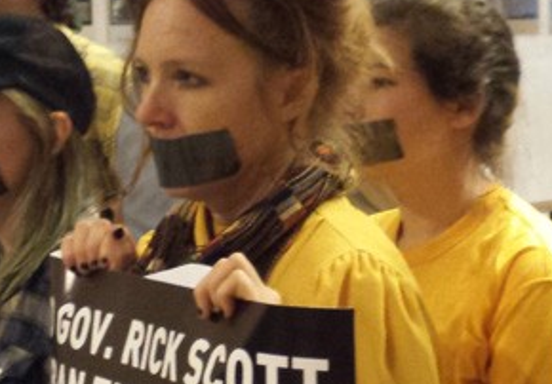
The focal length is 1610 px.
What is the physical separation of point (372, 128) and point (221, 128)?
753mm

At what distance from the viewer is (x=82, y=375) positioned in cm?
189

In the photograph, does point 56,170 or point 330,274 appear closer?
point 330,274

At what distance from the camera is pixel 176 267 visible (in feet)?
6.19

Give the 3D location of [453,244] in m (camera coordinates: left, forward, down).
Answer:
(-0.27, 2.44, 0.08)

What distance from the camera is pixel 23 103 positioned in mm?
2448

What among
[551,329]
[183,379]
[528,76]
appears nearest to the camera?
[183,379]

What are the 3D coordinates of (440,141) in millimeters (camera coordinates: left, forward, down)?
(-262, 2563, -80)

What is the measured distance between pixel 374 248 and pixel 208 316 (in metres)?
0.21

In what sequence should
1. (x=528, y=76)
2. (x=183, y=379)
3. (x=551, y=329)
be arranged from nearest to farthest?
(x=183, y=379) → (x=551, y=329) → (x=528, y=76)

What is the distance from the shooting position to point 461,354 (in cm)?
229

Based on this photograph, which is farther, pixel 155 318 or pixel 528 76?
pixel 528 76

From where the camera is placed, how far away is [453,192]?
2.51m

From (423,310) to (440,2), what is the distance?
1.01 m

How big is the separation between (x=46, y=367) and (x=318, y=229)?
2.11 ft

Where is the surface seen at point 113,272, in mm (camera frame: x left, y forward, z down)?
(188, 1869, 94)

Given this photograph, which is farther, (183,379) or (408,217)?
(408,217)

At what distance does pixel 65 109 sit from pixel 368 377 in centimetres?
95

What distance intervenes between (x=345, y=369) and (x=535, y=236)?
3.04 feet

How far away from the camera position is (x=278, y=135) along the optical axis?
189 cm

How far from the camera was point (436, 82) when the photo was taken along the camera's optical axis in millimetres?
2604

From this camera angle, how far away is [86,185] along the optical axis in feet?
8.13

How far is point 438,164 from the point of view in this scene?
2.53m
